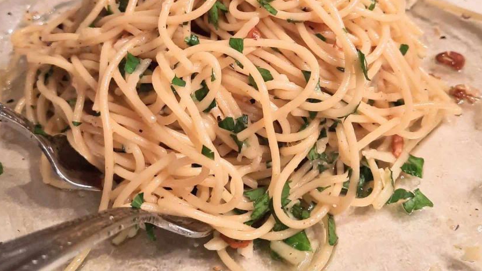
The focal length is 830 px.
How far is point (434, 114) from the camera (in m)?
0.310
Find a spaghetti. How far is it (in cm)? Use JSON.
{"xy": [239, 83], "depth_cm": 28.8}
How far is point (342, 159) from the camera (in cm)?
29.4
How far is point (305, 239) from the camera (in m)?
0.282
